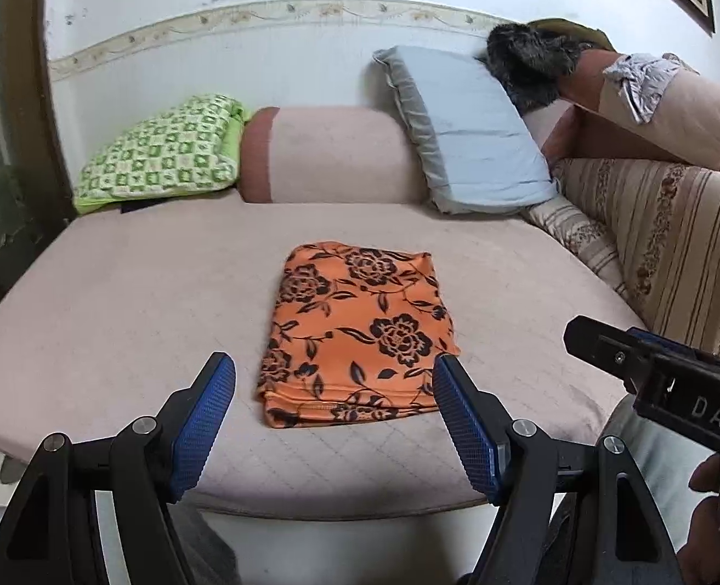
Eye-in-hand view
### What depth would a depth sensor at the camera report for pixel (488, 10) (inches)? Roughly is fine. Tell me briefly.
Around 31 inches.

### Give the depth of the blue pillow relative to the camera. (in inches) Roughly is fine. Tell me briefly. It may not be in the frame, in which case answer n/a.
I'd estimate 30 inches.

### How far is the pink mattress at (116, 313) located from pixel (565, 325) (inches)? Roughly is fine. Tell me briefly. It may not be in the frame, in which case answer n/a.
30 inches

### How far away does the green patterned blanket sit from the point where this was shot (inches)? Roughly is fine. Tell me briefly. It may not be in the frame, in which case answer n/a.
About 28 inches.

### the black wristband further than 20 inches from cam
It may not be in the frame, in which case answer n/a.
n/a

